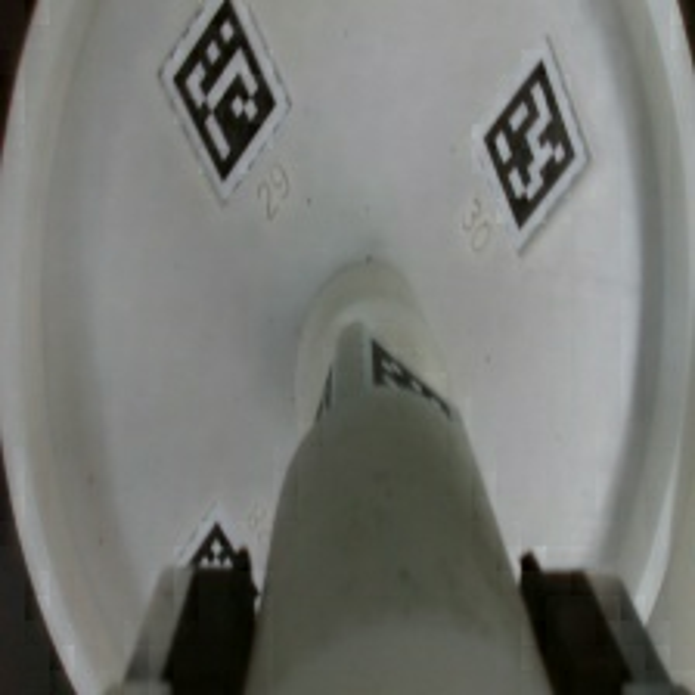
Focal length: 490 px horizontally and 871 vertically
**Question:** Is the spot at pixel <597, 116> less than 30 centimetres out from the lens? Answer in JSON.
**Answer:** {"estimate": true}

